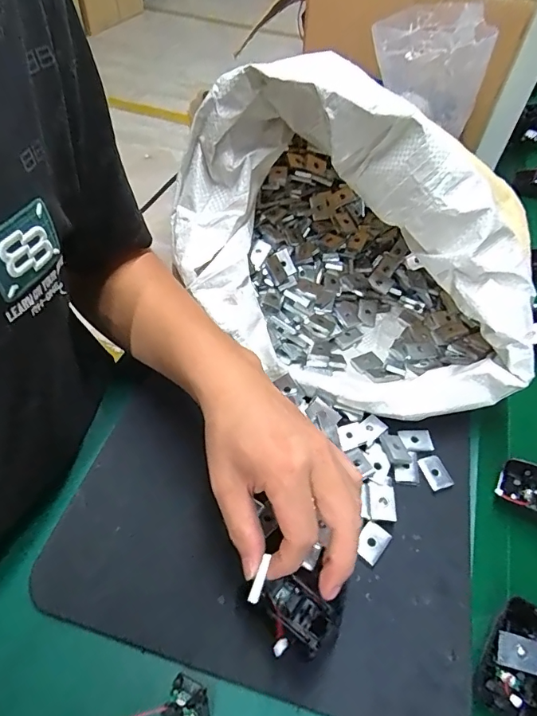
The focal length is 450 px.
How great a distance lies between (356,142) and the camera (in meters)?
0.361

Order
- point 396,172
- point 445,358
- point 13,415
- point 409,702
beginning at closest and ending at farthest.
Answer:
point 13,415
point 409,702
point 396,172
point 445,358

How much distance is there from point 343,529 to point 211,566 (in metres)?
0.116

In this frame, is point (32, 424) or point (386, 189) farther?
point (386, 189)

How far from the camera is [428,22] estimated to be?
1.892 feet

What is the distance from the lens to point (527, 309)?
370 mm

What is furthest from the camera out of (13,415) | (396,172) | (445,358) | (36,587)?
(445,358)

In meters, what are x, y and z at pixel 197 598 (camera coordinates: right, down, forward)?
(-0.049, 0.166, 0.310)

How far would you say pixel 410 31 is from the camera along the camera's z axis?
22.81 inches

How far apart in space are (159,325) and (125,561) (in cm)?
17.3

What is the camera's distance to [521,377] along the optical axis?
364 millimetres

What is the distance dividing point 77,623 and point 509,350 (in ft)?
1.250

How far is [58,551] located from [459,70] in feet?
2.216

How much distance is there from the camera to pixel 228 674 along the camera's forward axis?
286 millimetres

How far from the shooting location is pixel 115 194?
0.320 metres

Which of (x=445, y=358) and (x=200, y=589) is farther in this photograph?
(x=445, y=358)

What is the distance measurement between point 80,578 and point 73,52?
0.330 metres

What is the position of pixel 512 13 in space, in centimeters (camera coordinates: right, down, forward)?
(35.8, -50.6, 65.3)

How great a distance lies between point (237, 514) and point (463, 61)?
602 millimetres

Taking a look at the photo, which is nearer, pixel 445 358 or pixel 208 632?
pixel 208 632

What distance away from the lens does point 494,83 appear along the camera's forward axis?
26.86 inches

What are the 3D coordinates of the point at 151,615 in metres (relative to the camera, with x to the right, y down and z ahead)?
(-0.079, 0.174, 0.304)

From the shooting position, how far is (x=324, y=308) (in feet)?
1.552
